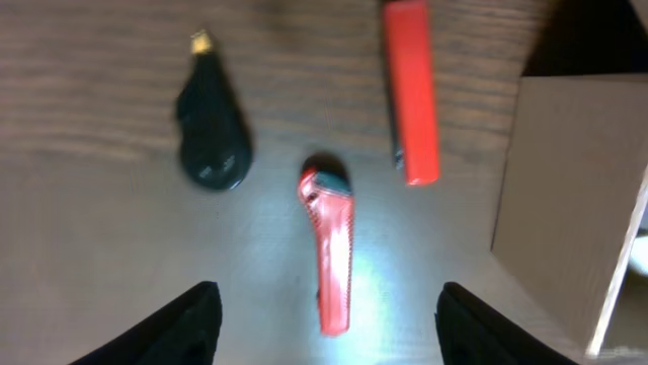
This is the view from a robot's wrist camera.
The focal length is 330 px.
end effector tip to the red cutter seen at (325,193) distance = 128 mm
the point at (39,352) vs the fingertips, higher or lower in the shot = lower
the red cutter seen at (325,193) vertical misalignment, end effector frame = down 31 mm
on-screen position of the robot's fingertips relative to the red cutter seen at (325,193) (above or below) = below
